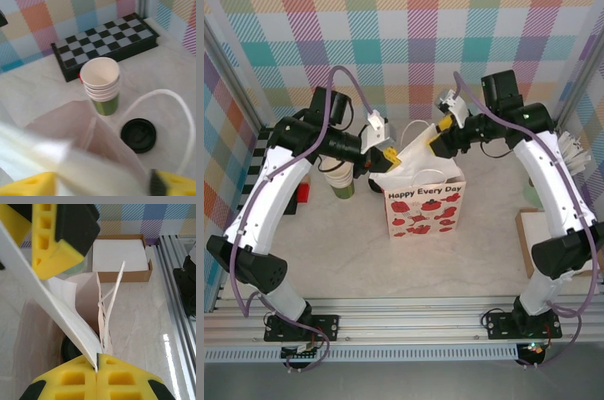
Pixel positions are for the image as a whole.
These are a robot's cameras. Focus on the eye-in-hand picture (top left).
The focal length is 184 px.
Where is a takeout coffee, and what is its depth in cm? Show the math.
Location: (105, 87)
Opposite edges: (84, 86), (119, 86)
Size in the image = 119 - 84 = 35 px
Physical size ≈ 8.0 cm
Distance = focal length × physical size / size in the image = 184 × 8.0 / 35 = 42.1 cm
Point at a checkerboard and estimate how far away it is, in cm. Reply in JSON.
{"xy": [108, 44], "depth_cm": 63.8}
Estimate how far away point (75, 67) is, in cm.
59.9
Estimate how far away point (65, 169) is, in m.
0.09
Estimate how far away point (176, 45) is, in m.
0.65
